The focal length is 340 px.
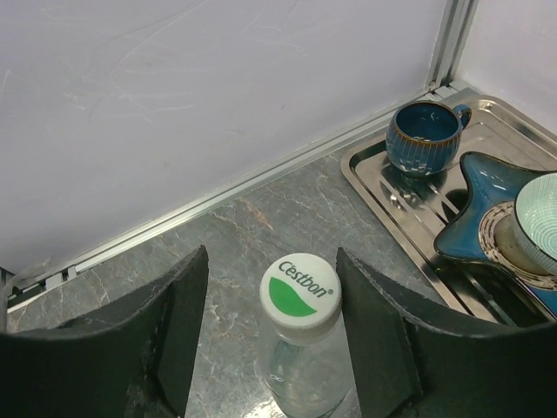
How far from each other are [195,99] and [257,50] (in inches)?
3.66

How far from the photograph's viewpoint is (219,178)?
0.516 meters

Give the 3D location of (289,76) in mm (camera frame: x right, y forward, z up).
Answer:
(16, 445, 175)

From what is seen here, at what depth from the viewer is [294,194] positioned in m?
0.443

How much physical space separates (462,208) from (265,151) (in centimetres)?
28.3

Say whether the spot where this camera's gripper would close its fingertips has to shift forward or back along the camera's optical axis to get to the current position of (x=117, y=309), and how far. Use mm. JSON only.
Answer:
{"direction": "back", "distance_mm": 65}

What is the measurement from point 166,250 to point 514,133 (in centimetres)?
47.9

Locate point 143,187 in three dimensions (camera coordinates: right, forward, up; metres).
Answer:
(-0.182, 0.462, 0.030)

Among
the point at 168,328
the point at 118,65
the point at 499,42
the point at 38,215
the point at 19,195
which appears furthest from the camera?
the point at 499,42

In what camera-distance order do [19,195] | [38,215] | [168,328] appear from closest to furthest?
[168,328] < [19,195] < [38,215]

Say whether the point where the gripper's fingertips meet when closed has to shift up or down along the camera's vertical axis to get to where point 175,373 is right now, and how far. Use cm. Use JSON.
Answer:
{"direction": "down", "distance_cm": 2.7}

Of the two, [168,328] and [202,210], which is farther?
[202,210]

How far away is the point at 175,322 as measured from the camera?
99 millimetres

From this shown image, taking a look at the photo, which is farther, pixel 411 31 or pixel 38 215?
pixel 411 31

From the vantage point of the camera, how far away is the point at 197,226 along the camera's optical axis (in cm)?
43.6

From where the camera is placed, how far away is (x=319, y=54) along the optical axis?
0.442 meters

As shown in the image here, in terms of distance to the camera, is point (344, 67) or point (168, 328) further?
point (344, 67)

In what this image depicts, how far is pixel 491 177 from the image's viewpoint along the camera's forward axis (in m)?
0.370

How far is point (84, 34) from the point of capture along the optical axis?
30.9 cm

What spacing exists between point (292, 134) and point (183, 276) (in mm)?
438

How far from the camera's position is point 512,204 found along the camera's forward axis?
35.5cm

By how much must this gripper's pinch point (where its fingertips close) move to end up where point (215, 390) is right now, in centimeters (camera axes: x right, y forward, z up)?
(-5.7, 17.2, -15.1)

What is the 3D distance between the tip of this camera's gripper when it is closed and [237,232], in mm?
277

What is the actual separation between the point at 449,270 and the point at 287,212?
19.3 centimetres

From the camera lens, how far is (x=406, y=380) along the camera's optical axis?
7.3cm

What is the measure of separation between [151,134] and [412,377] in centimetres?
40.7

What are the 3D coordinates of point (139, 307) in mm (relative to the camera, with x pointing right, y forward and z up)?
(-34, 85, -25)
